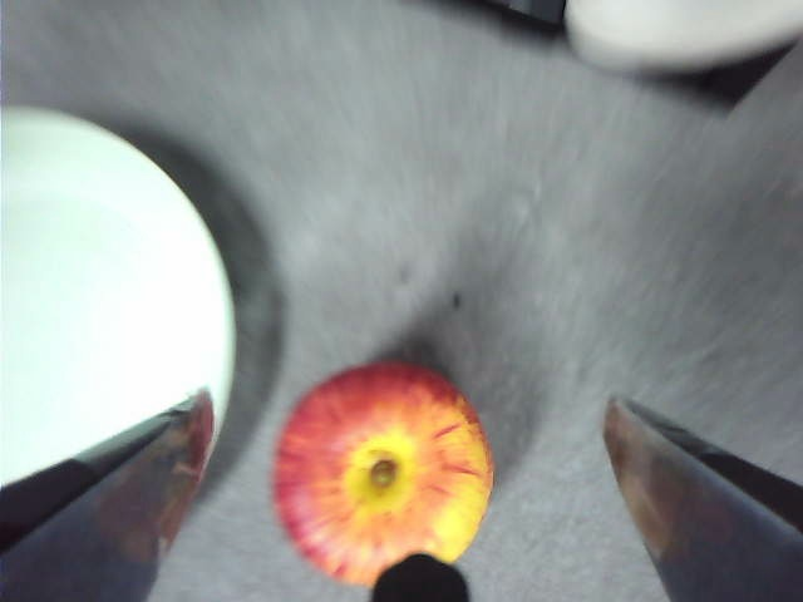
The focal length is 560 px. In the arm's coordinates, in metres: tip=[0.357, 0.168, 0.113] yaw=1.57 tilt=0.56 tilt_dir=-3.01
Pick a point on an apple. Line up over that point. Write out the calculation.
Apple: pixel (383, 470)
Spot straight below the gripper: (420, 407)
Error right in the image: about -0.011 m
Error up in the image: about -0.018 m
Image right, in the arm's axes = (cos(yaw), sin(yaw)) = (cos(1.57), sin(1.57)) = (0.001, 1.000)
Image up, in the arm's axes = (-sin(yaw), cos(yaw)) = (-1.000, 0.001)
Move = error right * image right + error up * image up = -0.011 * (0.001, 1.000) + (-0.018) * (-1.000, 0.001) = (0.018, -0.011) m
Goal = tip + move = (0.357, 0.168) + (0.018, -0.011) = (0.375, 0.157) m
Length of the move = sqrt(0.018^2 + (-0.011)^2) = 0.021 m
Lined up before moving (within 0.02 m)? 0.021 >= 0.02, so no
